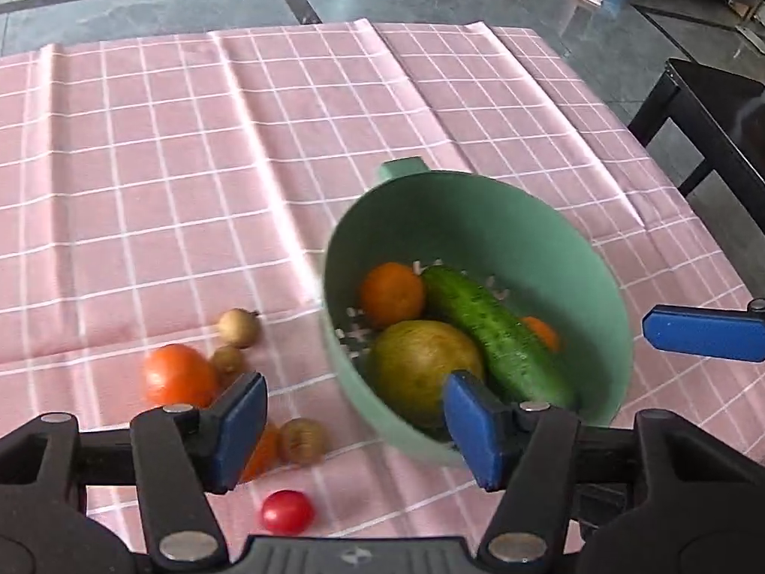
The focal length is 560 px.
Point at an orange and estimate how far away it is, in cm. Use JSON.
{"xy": [390, 292], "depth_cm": 34.9}
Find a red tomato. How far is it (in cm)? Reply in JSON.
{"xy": [288, 512], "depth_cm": 26.7}
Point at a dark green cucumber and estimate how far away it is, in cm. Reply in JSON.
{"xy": [494, 337], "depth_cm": 31.4}
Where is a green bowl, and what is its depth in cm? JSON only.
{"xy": [578, 260], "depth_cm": 35.7}
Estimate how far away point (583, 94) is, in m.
0.627
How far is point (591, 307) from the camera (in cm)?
34.7
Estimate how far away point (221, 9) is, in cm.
128.5
